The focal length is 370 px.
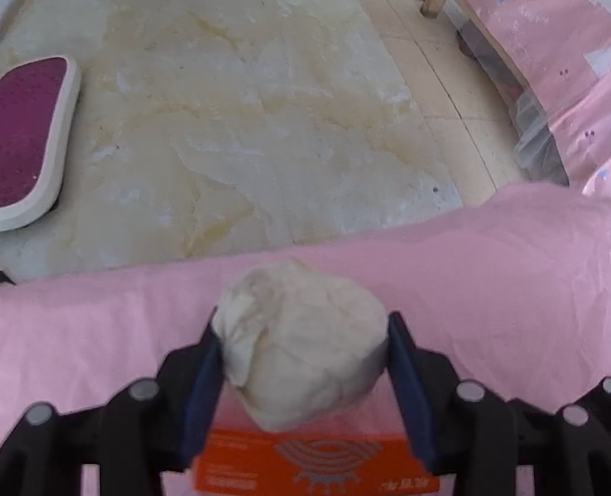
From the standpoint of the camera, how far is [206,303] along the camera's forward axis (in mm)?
146

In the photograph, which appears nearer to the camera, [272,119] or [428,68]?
[272,119]

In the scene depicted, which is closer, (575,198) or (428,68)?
(575,198)

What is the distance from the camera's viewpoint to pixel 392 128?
1.23 meters

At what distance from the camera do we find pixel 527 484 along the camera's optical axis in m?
0.12

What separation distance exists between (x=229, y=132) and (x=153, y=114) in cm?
26.7

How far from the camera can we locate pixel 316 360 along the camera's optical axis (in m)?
0.09

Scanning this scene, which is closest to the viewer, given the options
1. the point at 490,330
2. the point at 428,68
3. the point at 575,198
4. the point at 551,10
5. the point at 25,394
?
the point at 25,394

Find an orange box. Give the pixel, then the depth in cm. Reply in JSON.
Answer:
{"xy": [313, 463], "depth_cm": 11.6}

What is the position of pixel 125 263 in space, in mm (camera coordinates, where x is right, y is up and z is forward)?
(-466, -44, 883)

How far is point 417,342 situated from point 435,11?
2.01 m

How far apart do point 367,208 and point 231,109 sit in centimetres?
54.2

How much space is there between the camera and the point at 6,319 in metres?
0.12

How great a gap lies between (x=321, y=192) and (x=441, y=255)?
914 mm

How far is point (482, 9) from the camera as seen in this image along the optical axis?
122.7 cm

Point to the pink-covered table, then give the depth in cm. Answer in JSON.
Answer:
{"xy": [0, 365], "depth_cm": 11.3}

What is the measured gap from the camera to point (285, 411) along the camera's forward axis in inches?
3.59

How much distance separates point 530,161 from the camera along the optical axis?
1.20 meters

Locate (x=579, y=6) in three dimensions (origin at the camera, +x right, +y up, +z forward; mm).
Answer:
(985, 850, 830)

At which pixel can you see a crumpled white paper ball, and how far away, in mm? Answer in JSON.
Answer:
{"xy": [301, 341], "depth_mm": 94}
